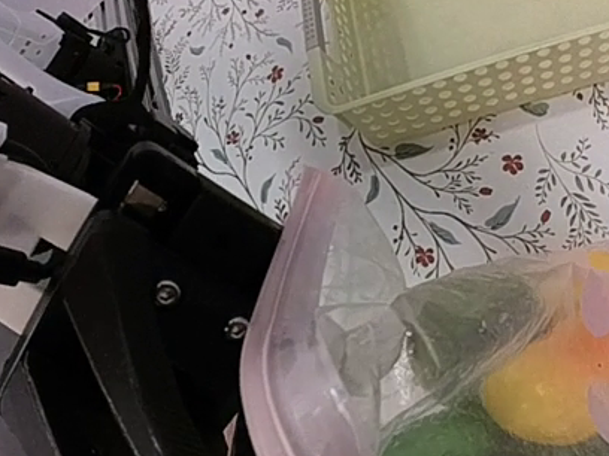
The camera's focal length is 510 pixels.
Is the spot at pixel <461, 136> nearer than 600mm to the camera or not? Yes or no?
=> Yes.
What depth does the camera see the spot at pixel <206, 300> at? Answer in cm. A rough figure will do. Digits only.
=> 12
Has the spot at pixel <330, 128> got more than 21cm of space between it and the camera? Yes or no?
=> Yes.
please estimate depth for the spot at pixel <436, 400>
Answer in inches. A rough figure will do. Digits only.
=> 9
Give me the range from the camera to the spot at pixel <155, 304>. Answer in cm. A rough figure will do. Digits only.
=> 11
